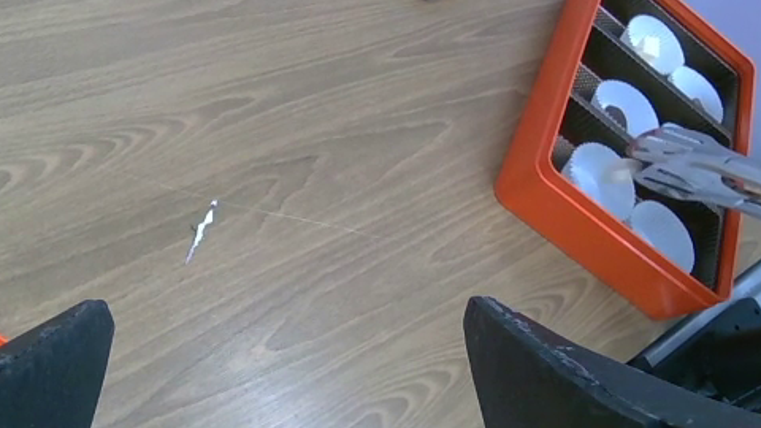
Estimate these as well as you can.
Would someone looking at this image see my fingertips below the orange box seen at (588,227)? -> yes
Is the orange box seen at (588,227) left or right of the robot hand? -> right
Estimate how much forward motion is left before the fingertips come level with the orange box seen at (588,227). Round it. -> approx. 0.23 m
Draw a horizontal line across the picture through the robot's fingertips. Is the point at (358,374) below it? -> yes
